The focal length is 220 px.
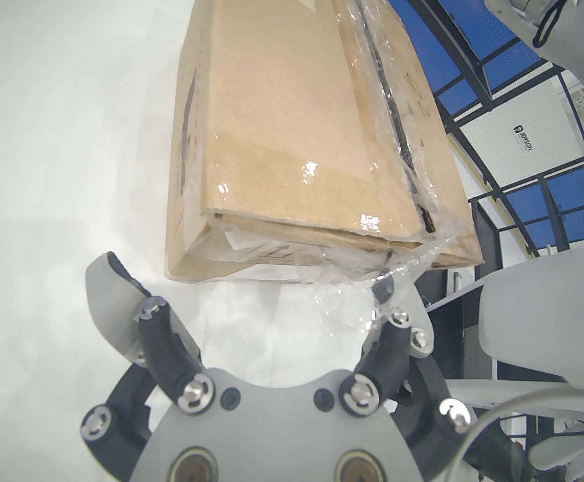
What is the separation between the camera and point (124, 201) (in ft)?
0.613

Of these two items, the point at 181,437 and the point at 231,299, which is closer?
the point at 181,437

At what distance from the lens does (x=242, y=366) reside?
0.212 m

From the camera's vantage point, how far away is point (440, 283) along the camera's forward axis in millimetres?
1541

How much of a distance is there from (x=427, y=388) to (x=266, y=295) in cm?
18.3

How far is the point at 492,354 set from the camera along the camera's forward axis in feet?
1.012

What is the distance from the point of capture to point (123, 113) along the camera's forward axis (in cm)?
20.7

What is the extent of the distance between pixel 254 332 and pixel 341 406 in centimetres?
18.2

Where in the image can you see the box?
(293, 136)

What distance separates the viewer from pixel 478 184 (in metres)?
2.793

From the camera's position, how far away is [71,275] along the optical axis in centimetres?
15.7

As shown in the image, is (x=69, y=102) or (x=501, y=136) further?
(x=501, y=136)

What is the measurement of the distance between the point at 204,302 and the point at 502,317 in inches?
17.07

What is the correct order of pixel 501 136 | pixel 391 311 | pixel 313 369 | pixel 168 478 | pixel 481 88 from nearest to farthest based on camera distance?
pixel 168 478
pixel 391 311
pixel 313 369
pixel 481 88
pixel 501 136

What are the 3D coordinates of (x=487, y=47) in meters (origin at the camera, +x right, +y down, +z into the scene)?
(1.979, -1.870, 1.788)

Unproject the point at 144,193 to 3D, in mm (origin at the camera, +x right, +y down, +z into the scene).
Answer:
(-124, -48, 197)

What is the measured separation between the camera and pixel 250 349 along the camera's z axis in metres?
0.220

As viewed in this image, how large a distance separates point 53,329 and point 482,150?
12.907ft
